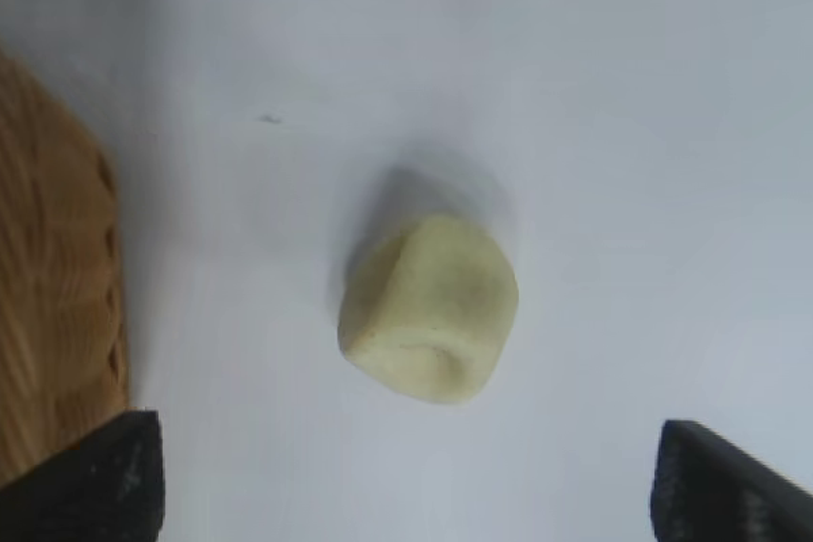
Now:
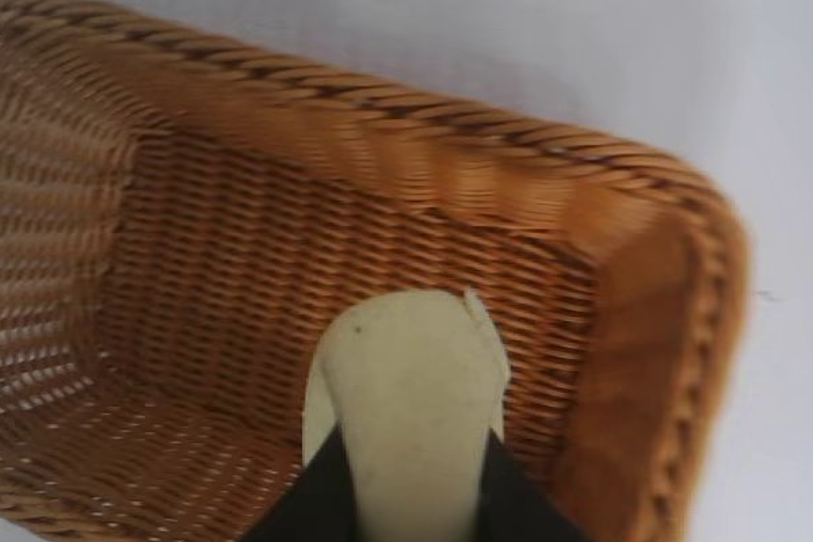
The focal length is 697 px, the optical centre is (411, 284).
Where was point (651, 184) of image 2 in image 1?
out of view
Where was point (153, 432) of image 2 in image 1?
out of view
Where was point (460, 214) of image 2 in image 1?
out of view
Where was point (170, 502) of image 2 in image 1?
out of view
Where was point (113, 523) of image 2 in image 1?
out of view
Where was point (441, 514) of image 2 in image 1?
moved
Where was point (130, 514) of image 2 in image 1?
out of view
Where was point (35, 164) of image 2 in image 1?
out of view
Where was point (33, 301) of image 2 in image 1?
out of view
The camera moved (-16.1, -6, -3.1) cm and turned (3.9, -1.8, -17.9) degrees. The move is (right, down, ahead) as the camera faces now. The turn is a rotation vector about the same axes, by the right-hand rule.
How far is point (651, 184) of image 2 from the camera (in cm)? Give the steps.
Match in image 1: out of view, so can't triangulate
Estimated depth ≈ 19.8 cm
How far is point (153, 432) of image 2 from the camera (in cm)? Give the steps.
Match in image 1: out of view, so can't triangulate
Estimated depth ≈ 29.3 cm
